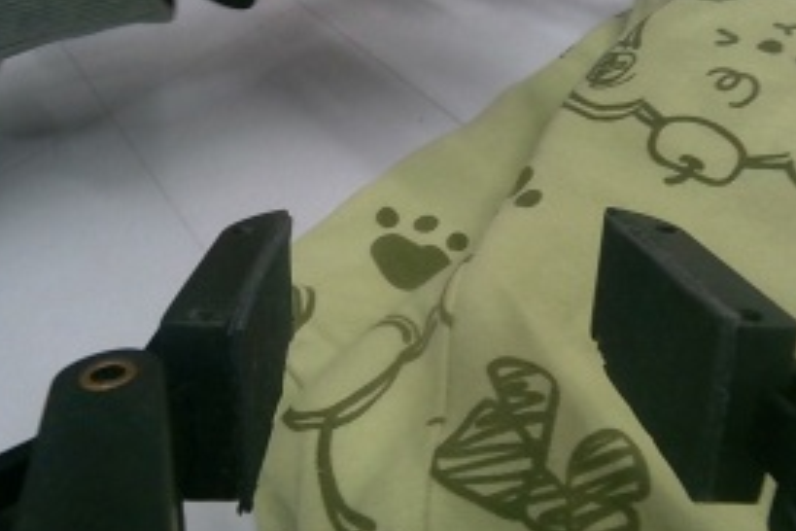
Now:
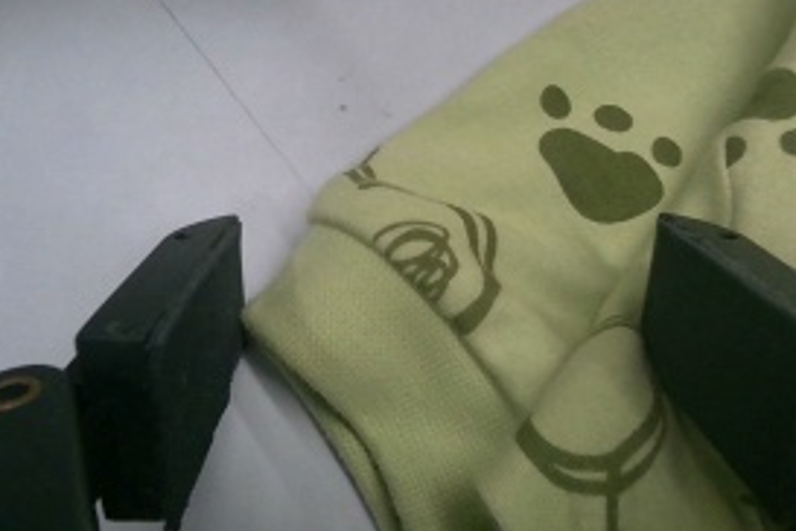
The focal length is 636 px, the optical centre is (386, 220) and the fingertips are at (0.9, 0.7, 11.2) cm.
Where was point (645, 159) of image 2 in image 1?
[441, 248]
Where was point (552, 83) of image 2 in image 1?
[386, 205]
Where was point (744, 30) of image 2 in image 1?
[515, 157]
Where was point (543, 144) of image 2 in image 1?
[374, 245]
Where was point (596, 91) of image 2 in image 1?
[417, 207]
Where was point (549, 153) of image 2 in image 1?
[377, 250]
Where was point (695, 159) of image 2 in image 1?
[475, 242]
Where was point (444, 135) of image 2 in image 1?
[311, 246]
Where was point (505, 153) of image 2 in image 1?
[347, 252]
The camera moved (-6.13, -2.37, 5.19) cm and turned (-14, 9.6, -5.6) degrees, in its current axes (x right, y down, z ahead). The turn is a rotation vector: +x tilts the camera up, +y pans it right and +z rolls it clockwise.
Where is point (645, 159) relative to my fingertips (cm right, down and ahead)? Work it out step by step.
In image 1: (441, 248)
Lens distortion: small
Corrected for the turn = (441, 248) rotated by (14, -9.6, 5.6) degrees = (339, 91)
Parallax in x = 339 - 645 = -306 px
Pixels from centre = 339 - 386 = -47 px
Depth = (focal length · move right - pixels from centre · move ahead) / parallax = (636 · (-6.13) - (-47) · 5.19) / (-306) = (-3898.68 - (-243.93)) / (-306) = -3654.75 / (-306) = 11.9 cm
Right of the camera = (x - centre x) · depth / focal length = (645 - 386) · 11.9 / 636 = 4.8 cm
Down from the camera = (y - centre y) · depth / focal length = (159 - 220) · 11.9 / 636 = -1.1 cm
From the fingertips = (right, down, depth) - fingertips = (4.8, -1.1, 11.9) - (0.9, 0.7, 11.2) = (3.9, -1.8, 0.7) cm
Between the fingers? maybe
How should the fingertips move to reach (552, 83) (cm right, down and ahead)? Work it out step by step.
In image 1: (386, 205)
Lens distortion: small
Corrected for the turn = (386, 205) rotated by (14, -9.6, 5.6) degrees = (286, 39)
Parallax in x = 286 - 552 = -266 px
Pixels from centre = 286 - 386 = -100 px
Depth = (focal length · move right - pixels from centre · move ahead) / parallax = (636 · (-6.13) - (-100) · 5.19) / (-266) = (-3898.68 - (-519)) / (-266) = -3379.68 / (-266) = 12.7 cm
Right of the camera = (x - centre x) · depth / focal length = (552 - 386) · 12.7 / 636 = 3.3 cm
Down from the camera = (y - centre y) · depth / focal length = (83 - 220) · 12.7 / 636 = -2.7 cm
From the fingertips = (right, down, depth) - fingertips = (3.3, -2.7, 12.7) - (0.9, 0.7, 11.2) = (2.4, -3.4, 1.5) cm
Between the fingers? no
